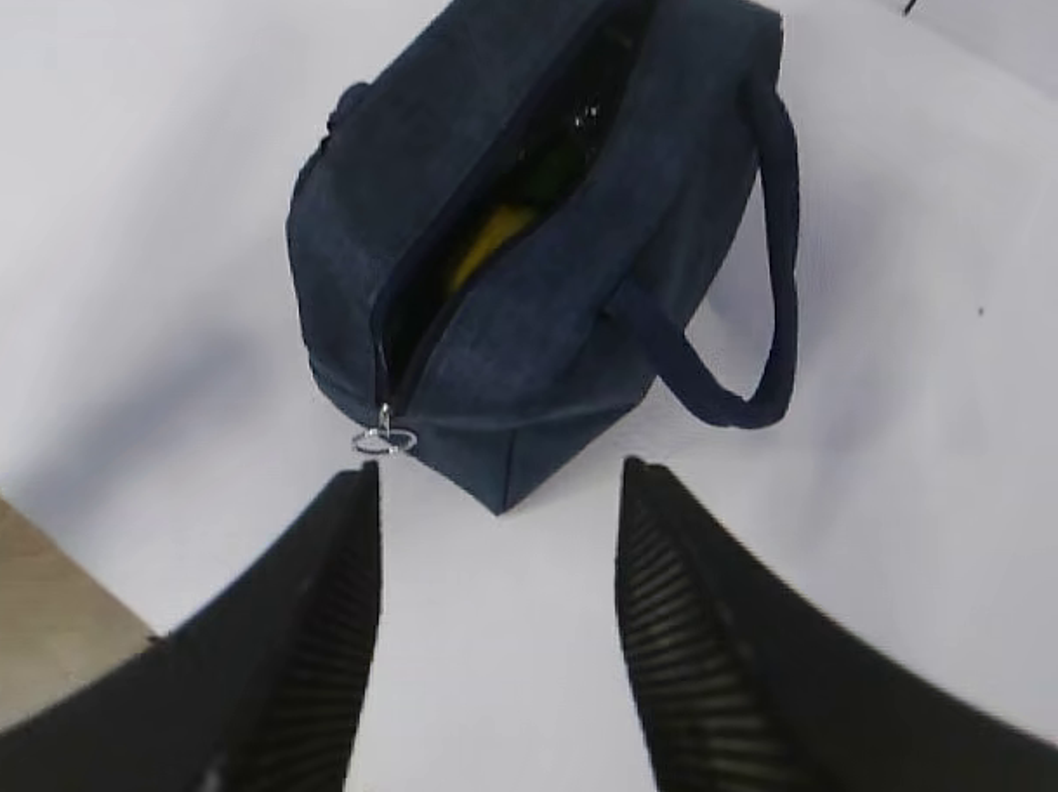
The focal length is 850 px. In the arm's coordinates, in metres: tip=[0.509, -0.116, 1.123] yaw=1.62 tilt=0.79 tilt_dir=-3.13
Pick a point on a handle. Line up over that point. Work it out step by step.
Handle: pixel (634, 310)
Going straight down, the gripper lands at: (463, 630)
Offset right in the picture ≈ 0.059 m
Offset up in the picture ≈ 0.099 m
Picture right, in the arm's axes = (cos(yaw), sin(yaw)) = (cos(1.62), sin(1.62)) = (-0.049, 0.999)
Picture up, in the arm's axes = (-sin(yaw), cos(yaw)) = (-0.999, -0.049)
Move = offset right * picture right + offset up * picture up = 0.059 * (-0.049, 0.999) + 0.099 * (-0.999, -0.049) = (-0.102, 0.054) m
Goal = tip + move = (0.509, -0.116) + (-0.102, 0.054) = (0.407, -0.062) m
Distance to move = sqrt((-0.102)^2 + 0.054^2) = 0.115 m
Lined up already (within 0.02 m)? 0.115 >= 0.02, so no
